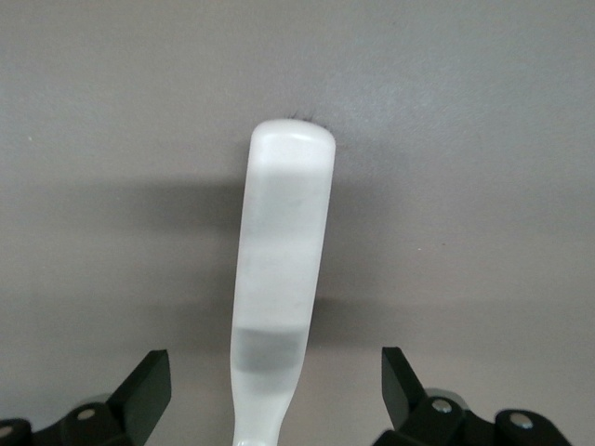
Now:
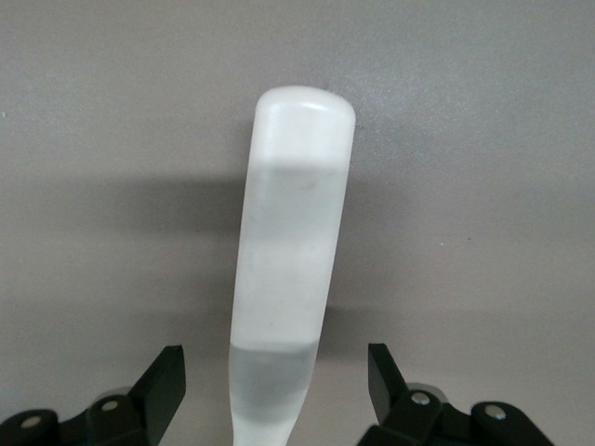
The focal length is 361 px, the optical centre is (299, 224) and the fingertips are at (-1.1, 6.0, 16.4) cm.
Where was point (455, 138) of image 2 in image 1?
[428, 156]
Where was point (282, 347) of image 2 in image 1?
[276, 334]
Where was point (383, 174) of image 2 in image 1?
[366, 187]
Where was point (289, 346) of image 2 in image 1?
[282, 333]
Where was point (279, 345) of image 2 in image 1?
[274, 332]
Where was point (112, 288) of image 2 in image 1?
[122, 282]
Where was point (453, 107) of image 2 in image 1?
[426, 128]
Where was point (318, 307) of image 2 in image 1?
[307, 304]
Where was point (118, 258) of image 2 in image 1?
[128, 255]
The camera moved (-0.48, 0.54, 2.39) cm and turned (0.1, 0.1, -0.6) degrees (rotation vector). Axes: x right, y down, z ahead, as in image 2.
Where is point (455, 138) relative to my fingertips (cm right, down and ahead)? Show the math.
In image 1: (428, 156)
Lens distortion: small
Corrected for the turn = (428, 156) rotated by (-0.1, -0.1, 0.6) degrees = (428, 158)
Disparity in x = 428 - 455 = -27 px
Pixels from centre = 428 - 299 = 129 px
Depth = (focal length × move right - pixels from centre × move ahead) / disparity = (361 × (-0.48) - 129 × 2.39) / (-27) = (-173.28 - 308.31) / (-27) = -481.59 / (-27) = 17.8 cm
Right of the camera = (x - centre x) × depth / focal length = (455 - 299) × 17.8 / 361 = 7.7 cm
Down from the camera = (y - centre y) × depth / focal length = (138 - 224) × 17.8 / 361 = -4.2 cm
From the fingertips = (right, down, depth) - fingertips = (7.7, -4.2, 17.8) - (-1.1, 6.0, 16.4) = (8.8, -10.2, 1.4) cm
Would the fingertips close on that exact spot? no
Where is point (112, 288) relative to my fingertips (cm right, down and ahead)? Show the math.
In image 1: (122, 282)
Lens distortion: small, but there's too little parallax to triangulate reliably
Estimated depth ≈ 20.2 cm
Right of the camera = (x - centre x) × depth / focal length = (112 - 299) × 20.2 / 361 = -10.5 cm
Down from the camera = (y - centre y) × depth / focal length = (288 - 224) × 20.2 / 361 = 3.6 cm
From the fingertips = (right, down, depth) - fingertips = (-10.5, 3.6, 20.2) - (-1.1, 6.0, 16.4) = (-9.4, -2.4, 3.8) cm
Would the fingertips close on that exact spot? no
